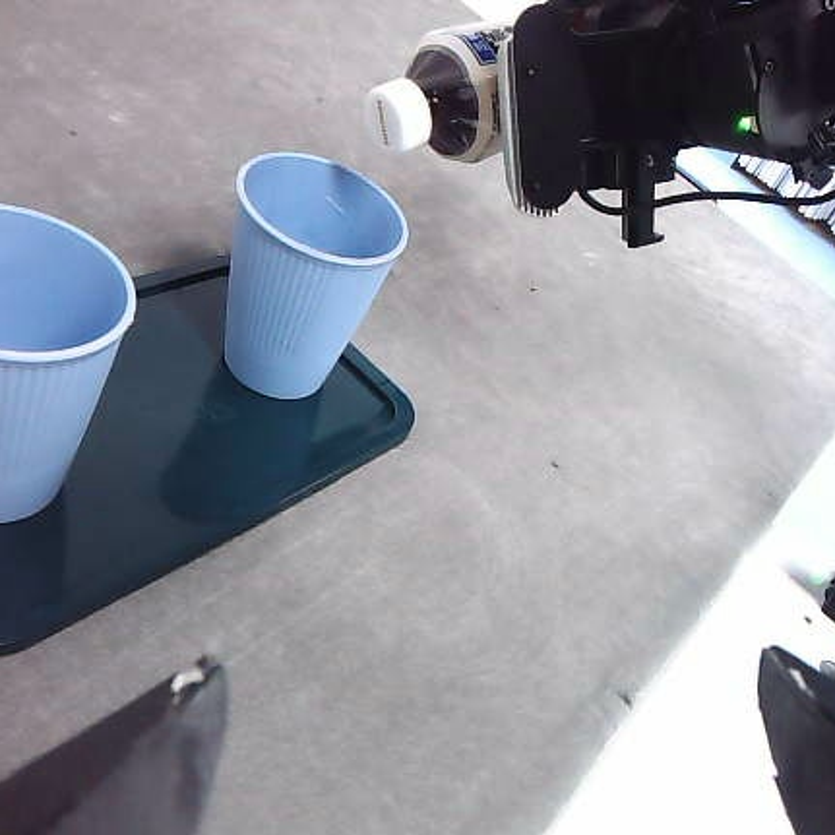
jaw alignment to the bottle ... Left by 2.1cm; up by 8.2cm
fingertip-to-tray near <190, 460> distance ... 33.9cm
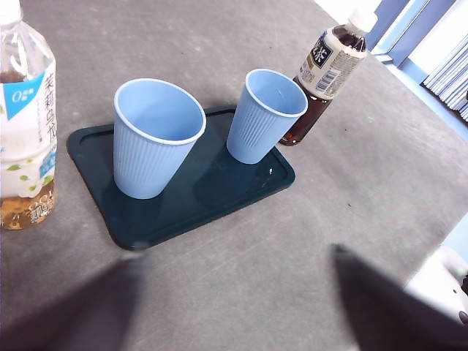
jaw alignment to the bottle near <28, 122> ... Left by 12.5cm; up by 3.2cm
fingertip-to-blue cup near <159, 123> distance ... 25.7cm
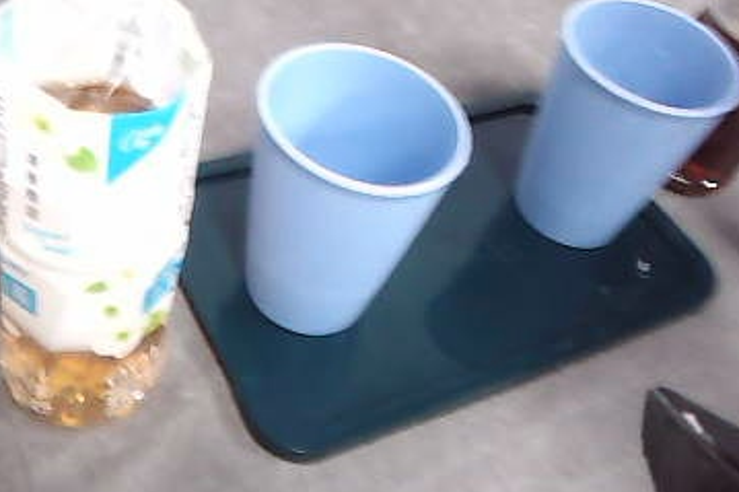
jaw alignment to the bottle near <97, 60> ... Left by 5.9cm; up by 1.6cm
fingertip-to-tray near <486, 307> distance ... 33.2cm
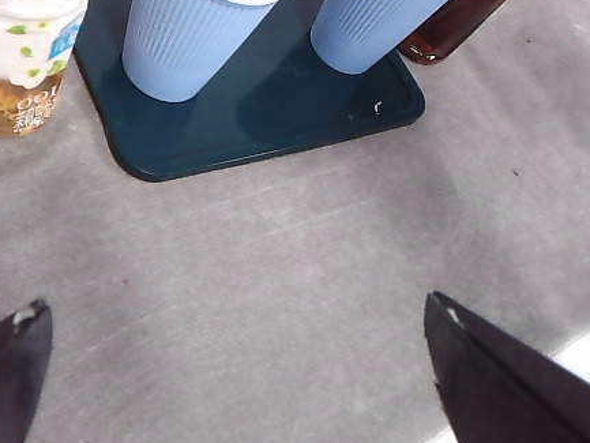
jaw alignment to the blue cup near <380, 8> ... Right by 9.4cm; up by 2.4cm
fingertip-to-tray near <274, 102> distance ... 32.3cm
